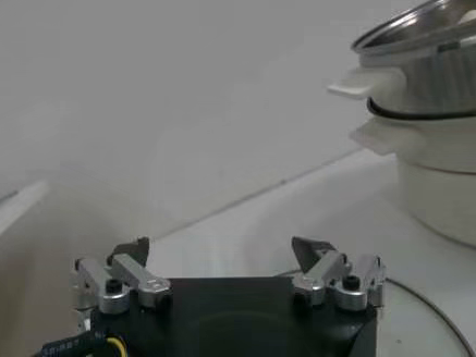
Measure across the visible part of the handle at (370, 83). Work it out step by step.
Physical size: about 6.9 cm
Edges: (334, 83), (405, 83)
Apparent size = 405 - 334 = 71 px
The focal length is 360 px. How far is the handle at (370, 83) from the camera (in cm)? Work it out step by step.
Depth = focal length * physical size / apparent size = 360 * 6.9 / 71 = 35.0 cm
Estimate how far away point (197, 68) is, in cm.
64.1
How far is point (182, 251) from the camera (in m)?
0.618
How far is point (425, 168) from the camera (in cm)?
34.0
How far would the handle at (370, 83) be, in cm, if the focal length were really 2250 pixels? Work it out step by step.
Depth = focal length * physical size / apparent size = 2250 * 6.9 / 71 = 218.7 cm
